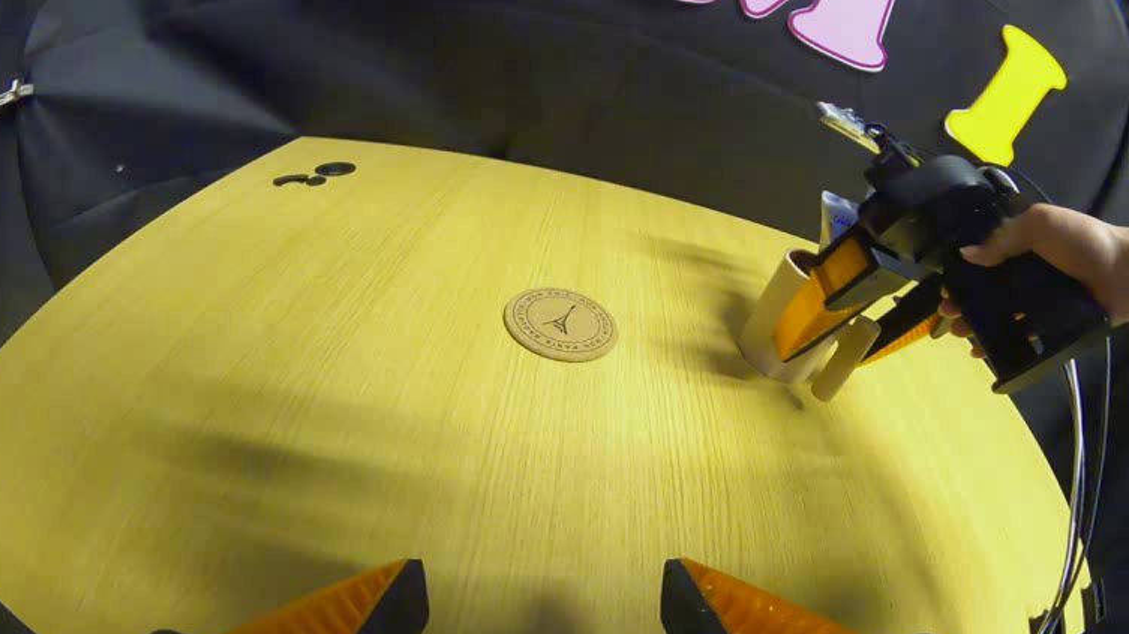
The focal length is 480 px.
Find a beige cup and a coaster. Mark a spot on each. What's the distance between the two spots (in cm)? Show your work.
Beige cup: pixel (843, 345), depth ≈ 31.5 cm
Coaster: pixel (563, 327), depth ≈ 38.4 cm
Gap across the image ≈ 21.2 cm
Depth gap = 38.4 - 31.5 = 6.9 cm
Distance = √(gap across the image² + depth gap²) = √(21.2² + 6.9²) = 22.3 cm
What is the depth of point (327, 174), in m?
0.53
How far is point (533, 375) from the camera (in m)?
0.34
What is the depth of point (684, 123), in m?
0.56
